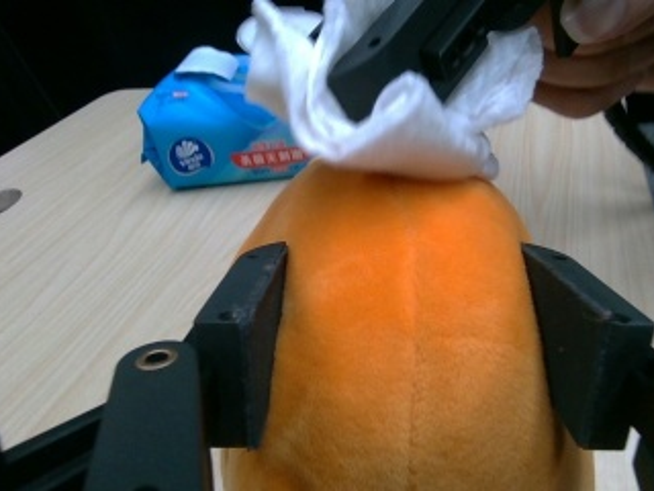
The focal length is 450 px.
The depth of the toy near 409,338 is 7.4 centimetres.
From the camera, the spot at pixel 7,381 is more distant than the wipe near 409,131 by 16.4 centimetres.
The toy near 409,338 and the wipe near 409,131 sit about 4.0 centimetres from each other.
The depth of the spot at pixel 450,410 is 6.9 centimetres.
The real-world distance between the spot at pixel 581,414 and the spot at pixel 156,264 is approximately 27.9 centimetres.
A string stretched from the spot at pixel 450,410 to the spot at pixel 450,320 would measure 1.5 centimetres.
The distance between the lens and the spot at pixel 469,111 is 9.6 centimetres.
